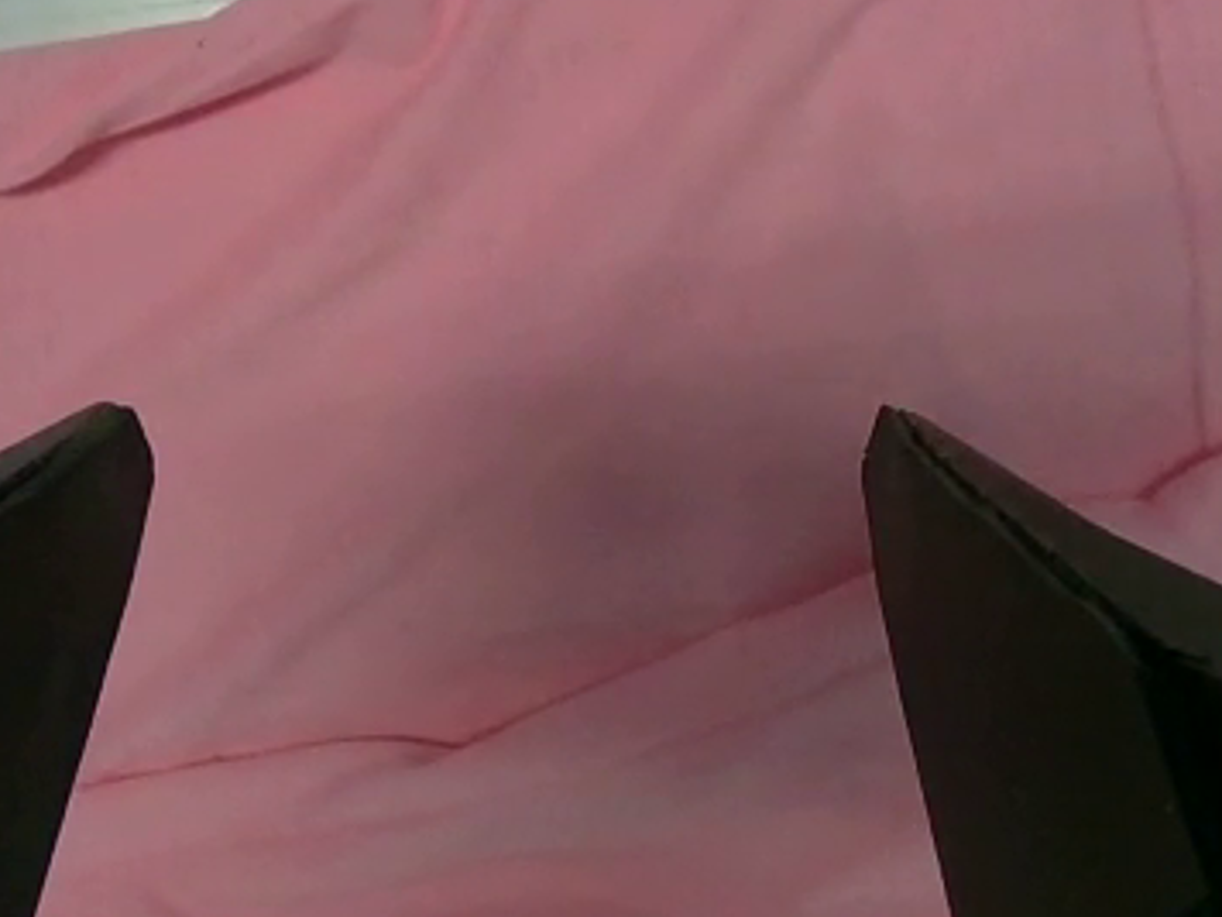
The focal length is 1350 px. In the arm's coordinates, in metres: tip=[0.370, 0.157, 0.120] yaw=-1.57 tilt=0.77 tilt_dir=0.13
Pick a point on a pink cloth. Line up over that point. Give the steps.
Pink cloth: at (509, 259)
Where the gripper would land: (601, 314)
Gap right in the picture ~ -0.017 m
Gap up in the picture ~ 0.011 m
Picture right, in the arm's axes = (cos(yaw), sin(yaw)) = (cos(-1.57), sin(-1.57)) = (0.001, -1.000)
Picture up, in the arm's axes = (-sin(yaw), cos(yaw)) = (1.000, 0.001)
Move = gap right * picture right + gap up * picture up = -0.017 * (0.001, -1.000) + 0.011 * (1.000, 0.001) = (0.011, 0.017) m
Target = tip + move = (0.370, 0.157) + (0.011, 0.017) = (0.381, 0.174) m
Distance to move = sqrt(0.011**2 + 0.017**2) = 0.02025 m
Lined up already (within 0.02 m)? 0.02025 >= 0.02, so no
